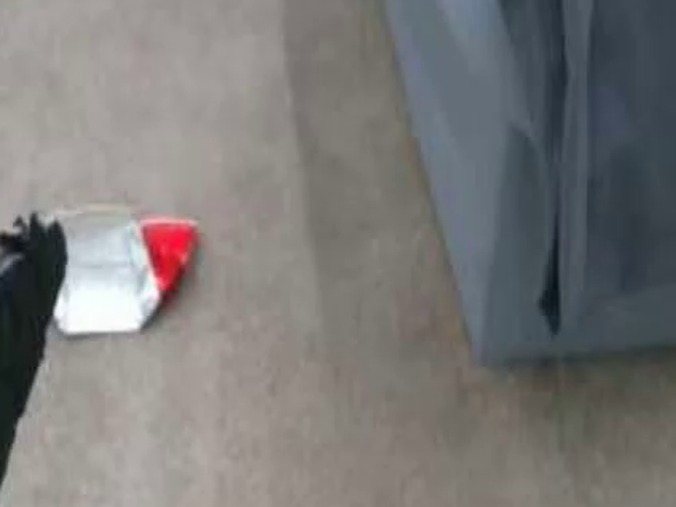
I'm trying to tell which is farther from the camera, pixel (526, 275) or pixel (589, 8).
Pixel (526, 275).

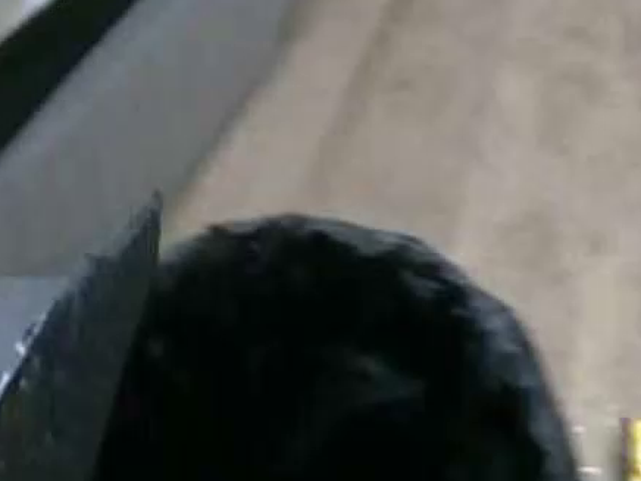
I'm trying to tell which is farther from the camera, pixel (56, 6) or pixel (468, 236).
Pixel (468, 236).

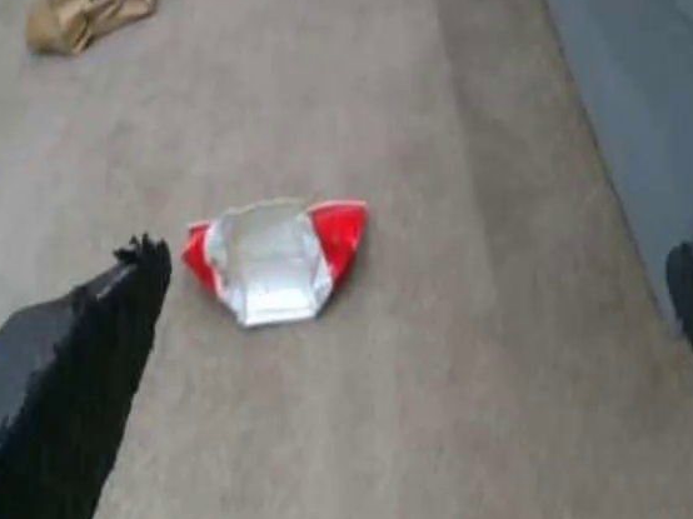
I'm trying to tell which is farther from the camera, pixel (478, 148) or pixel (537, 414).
Pixel (478, 148).

